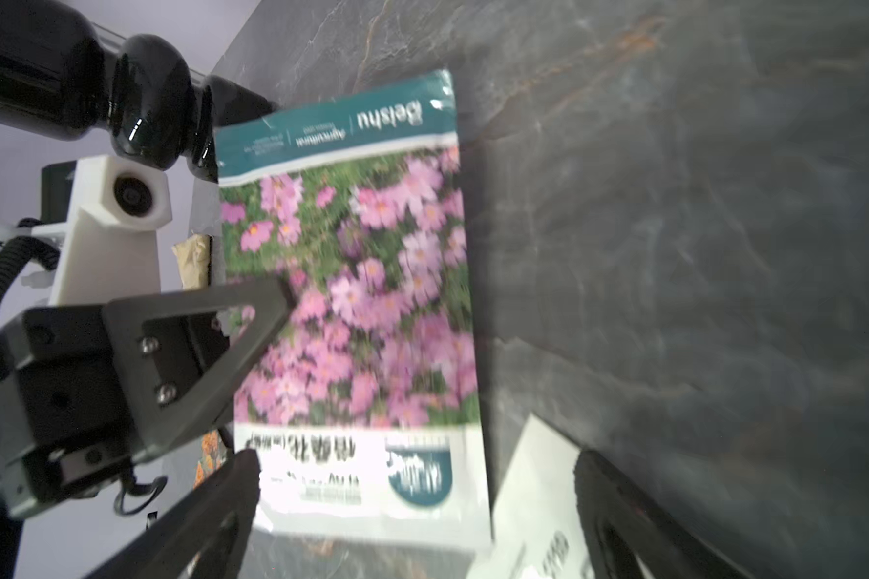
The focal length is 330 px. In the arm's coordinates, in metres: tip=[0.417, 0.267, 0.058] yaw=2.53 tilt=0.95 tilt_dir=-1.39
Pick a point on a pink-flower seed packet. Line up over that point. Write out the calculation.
Pink-flower seed packet: at (374, 303)
Spot straight below the gripper: (484, 444)
Offset right in the image ≈ -0.030 m
Offset up in the image ≈ 0.048 m
Image right, in the arm's axes = (cos(yaw), sin(yaw)) = (cos(2.53), sin(2.53)) = (-0.819, 0.574)
Image up, in the arm's axes = (-sin(yaw), cos(yaw)) = (-0.574, -0.819)
Move = offset right × image right + offset up × image up = -0.030 × (-0.819, 0.574) + 0.048 × (-0.574, -0.819) = (-0.003, -0.057) m
New position = tip + move = (0.417, 0.267) + (-0.003, -0.057) = (0.414, 0.210) m
Distance to move = √((-0.003)² + (-0.057)²) = 0.057 m
Lined up to begin with (within 0.02 m)? 0.057 ≥ 0.02, so no
